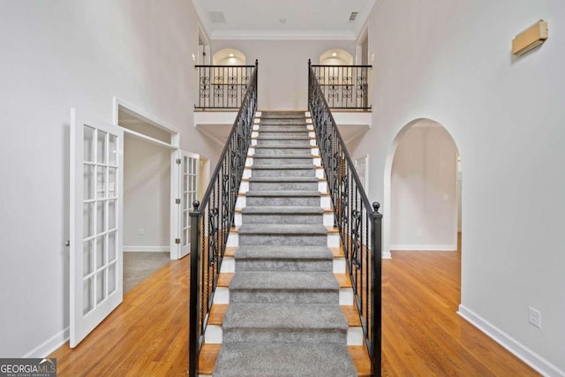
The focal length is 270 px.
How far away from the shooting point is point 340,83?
311 inches

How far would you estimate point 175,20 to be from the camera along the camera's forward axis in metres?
4.64

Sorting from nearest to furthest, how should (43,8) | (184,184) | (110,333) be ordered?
(43,8) → (110,333) → (184,184)

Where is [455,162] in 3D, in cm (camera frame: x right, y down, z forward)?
(354, -54, 562)

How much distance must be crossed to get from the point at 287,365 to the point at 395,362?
857mm

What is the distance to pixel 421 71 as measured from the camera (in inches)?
145

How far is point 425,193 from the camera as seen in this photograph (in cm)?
562

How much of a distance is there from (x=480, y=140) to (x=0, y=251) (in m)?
3.83

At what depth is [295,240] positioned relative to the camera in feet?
9.10

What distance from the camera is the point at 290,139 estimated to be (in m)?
4.70

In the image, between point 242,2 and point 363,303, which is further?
point 242,2

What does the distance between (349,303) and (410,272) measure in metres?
2.37

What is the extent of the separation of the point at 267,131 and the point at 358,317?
141 inches

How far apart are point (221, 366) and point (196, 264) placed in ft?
2.24

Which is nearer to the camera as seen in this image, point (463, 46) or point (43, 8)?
point (43, 8)

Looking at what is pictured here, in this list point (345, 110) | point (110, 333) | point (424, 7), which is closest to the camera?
point (110, 333)

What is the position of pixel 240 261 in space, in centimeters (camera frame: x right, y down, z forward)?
(-39, 68, 253)

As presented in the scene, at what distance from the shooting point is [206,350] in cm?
195

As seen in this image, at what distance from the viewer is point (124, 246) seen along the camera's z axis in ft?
17.6

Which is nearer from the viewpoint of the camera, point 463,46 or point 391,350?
point 391,350

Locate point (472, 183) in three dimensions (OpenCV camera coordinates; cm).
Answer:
(187, -5, 270)

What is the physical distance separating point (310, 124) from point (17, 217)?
14.3 feet

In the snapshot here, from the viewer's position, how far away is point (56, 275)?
7.16 feet
